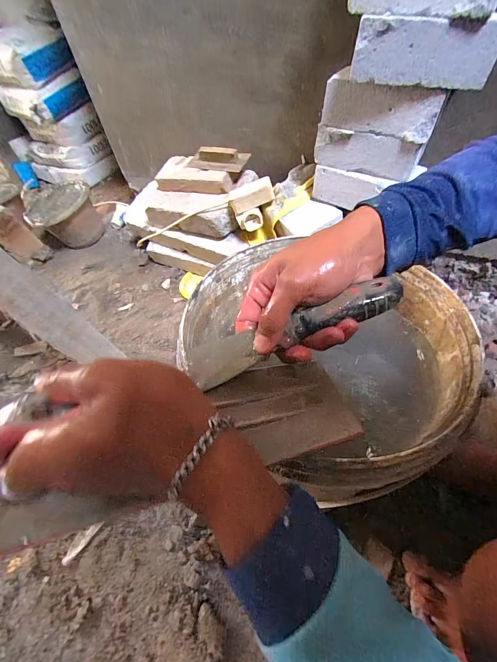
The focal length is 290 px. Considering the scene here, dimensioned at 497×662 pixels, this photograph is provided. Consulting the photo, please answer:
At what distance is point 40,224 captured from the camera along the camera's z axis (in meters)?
0.979

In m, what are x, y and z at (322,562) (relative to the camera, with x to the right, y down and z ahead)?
(0.035, 0.109, 0.139)

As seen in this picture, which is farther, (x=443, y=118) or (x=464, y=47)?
(x=443, y=118)

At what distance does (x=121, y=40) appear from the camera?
0.724 meters

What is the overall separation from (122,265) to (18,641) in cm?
92.6

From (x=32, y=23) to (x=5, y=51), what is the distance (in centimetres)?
19.7

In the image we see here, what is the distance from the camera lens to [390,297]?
0.235m

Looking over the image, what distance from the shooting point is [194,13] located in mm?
639

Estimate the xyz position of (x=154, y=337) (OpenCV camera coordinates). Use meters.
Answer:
(-0.261, 0.018, 0.817)

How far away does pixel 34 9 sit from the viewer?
3.634 feet

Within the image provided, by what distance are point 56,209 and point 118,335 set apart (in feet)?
1.771

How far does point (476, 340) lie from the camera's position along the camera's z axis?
0.287m

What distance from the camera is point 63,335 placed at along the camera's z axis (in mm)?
453

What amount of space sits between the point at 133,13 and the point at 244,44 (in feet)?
0.931

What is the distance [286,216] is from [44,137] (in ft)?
4.578

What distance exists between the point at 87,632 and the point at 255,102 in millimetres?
1087

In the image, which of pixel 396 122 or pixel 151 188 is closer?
pixel 396 122

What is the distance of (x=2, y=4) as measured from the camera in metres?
1.115

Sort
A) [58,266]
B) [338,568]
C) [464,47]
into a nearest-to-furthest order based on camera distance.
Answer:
[338,568]
[464,47]
[58,266]

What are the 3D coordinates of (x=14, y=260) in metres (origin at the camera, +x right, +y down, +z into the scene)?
(-0.301, -0.091, 0.381)

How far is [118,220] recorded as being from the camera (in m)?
1.164

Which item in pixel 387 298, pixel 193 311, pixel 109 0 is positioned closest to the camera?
pixel 387 298

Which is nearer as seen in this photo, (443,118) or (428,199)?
(428,199)
